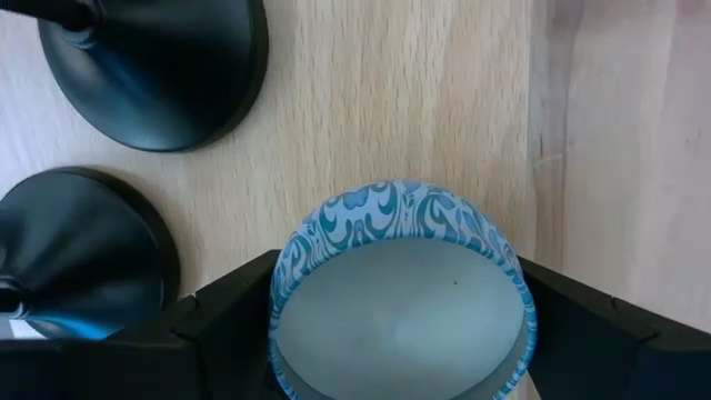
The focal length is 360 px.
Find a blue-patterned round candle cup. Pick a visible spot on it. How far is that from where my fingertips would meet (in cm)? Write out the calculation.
Where the fingertips would meet: pixel (391, 266), depth ≈ 11.0 cm
Blue-patterned round candle cup: pixel (403, 321), depth ≈ 8.4 cm
Forward = object depth - fingertip depth = 8.4 - 11.0 = -2.6 cm
Right of the fingertips ≈ 0.0 cm
Down from the fingertips ≈ 0.9 cm
Straight-line distance = sqrt(forward^2 + right^2 + down^2) = sqrt((-2.6)^2 + 0.0^2 + 0.9^2) = 2.8 cm
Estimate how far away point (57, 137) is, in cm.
11.7
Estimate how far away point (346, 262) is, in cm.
7.8
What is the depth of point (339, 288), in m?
0.080
